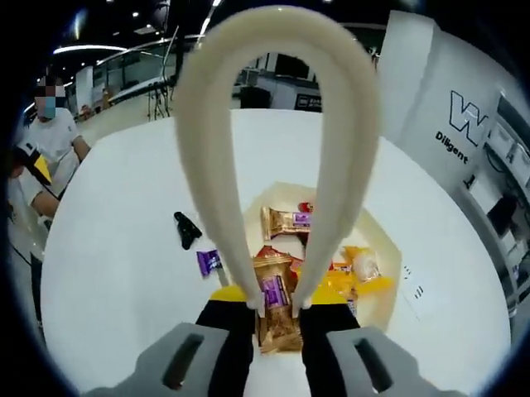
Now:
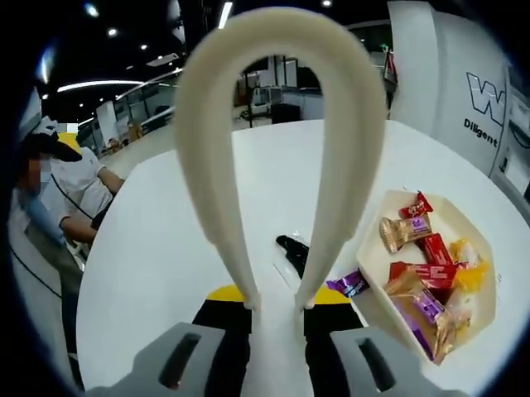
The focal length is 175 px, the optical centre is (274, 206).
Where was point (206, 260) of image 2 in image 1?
[127, 226]
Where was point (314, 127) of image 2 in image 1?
[260, 116]
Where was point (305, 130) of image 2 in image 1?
[250, 118]
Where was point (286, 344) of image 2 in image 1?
[161, 294]
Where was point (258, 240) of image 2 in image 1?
[163, 213]
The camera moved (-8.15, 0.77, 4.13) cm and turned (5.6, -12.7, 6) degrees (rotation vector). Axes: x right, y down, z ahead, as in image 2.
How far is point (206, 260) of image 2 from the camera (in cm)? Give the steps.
In image 1: (127, 226)
Lens distortion: too large to triangulate
Depth ≈ 16.6 cm
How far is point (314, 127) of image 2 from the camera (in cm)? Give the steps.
In image 1: (260, 116)
Lens distortion: too large to triangulate
Depth ≈ 50.9 cm
